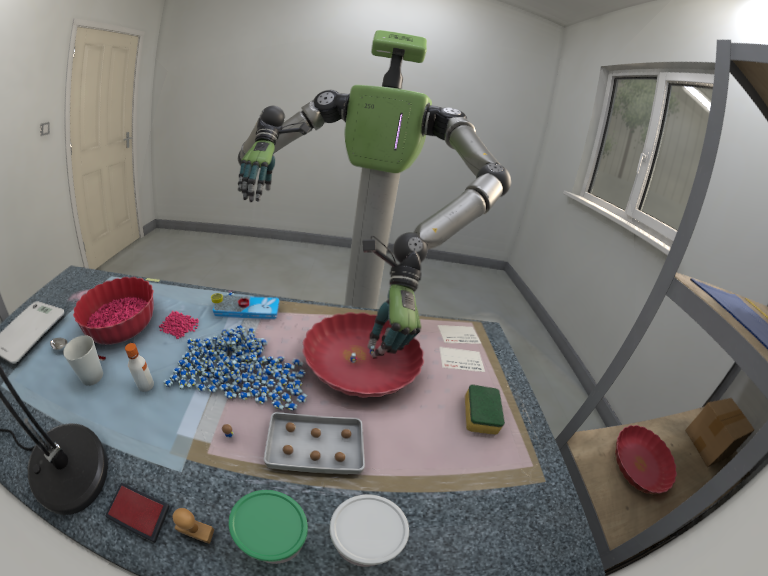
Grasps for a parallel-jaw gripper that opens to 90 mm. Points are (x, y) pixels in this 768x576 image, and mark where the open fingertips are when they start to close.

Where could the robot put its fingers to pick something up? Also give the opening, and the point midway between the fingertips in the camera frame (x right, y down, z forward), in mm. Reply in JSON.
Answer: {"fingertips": [[70, 377], [104, 356]], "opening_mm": 86, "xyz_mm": [-553, 147, 403]}

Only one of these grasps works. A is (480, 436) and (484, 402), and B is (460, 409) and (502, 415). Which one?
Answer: B

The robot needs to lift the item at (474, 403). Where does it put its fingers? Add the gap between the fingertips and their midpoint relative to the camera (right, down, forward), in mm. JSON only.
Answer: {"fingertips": [[460, 419], [504, 429]], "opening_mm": 86, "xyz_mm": [181, 250, 531]}

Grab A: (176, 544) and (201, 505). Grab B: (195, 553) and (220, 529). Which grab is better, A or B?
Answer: A

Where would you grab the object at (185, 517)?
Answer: [[177, 536], [201, 512]]

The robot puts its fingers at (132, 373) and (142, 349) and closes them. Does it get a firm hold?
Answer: Yes

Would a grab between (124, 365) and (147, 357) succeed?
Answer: Yes

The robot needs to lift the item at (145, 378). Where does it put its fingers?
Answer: [[124, 366], [147, 356]]

